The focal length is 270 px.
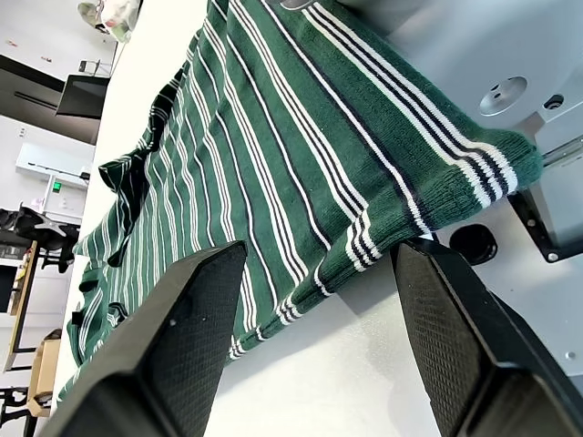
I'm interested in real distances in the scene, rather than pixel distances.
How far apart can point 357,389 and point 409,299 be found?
66 millimetres

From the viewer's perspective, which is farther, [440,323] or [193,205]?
[193,205]

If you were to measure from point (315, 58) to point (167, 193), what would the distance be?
0.23 m

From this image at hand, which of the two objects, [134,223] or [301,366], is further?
[134,223]

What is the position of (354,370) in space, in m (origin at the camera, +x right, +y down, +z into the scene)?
(0.024, 0.061, 0.124)

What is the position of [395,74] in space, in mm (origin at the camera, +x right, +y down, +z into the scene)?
(33, -56, 97)

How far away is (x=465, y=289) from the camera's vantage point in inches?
2.39

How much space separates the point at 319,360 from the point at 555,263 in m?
0.10

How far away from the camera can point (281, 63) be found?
159 mm

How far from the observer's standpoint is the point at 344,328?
132mm

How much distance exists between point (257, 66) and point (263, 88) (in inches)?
0.89

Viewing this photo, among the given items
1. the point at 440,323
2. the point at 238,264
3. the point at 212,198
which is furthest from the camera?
the point at 212,198

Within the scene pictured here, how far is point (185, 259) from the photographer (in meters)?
0.08

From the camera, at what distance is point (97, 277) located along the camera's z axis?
443 mm

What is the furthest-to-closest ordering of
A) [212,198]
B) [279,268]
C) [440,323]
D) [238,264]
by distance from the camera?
1. [212,198]
2. [279,268]
3. [238,264]
4. [440,323]

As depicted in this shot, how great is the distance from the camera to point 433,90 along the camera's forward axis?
0.295 ft

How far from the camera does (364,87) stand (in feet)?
0.35

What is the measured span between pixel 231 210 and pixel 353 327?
10.9 cm

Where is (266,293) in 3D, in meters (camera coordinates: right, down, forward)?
(-0.019, 0.032, 0.144)

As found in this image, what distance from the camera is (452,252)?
0.225ft

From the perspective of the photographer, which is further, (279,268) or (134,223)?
(134,223)

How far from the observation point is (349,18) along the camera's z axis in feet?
0.37
